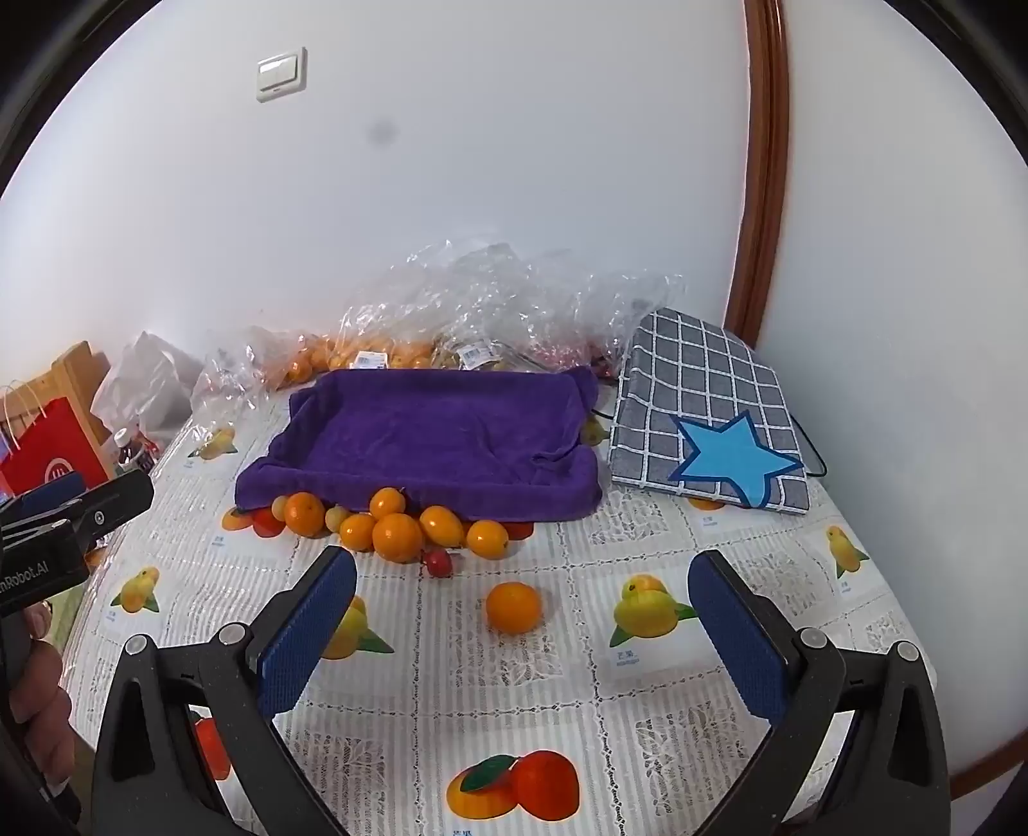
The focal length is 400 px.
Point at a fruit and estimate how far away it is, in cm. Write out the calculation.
Location: (399, 525)
Opposite edges: (398, 512), (398, 563)
Apparent size = 563 - 512 = 51 px
Actual size ~ 4.2 cm
Distance from the camera = focal length * actual size / apparent size = 400 * 4.2 / 51 = 32.9 cm
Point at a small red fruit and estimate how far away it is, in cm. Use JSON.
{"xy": [439, 561], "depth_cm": 30.2}
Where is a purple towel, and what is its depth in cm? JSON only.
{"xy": [437, 438], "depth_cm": 44.8}
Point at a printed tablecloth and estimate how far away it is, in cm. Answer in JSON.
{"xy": [514, 695], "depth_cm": 23.1}
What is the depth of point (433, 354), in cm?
56.3
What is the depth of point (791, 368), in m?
0.554
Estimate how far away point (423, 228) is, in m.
0.550
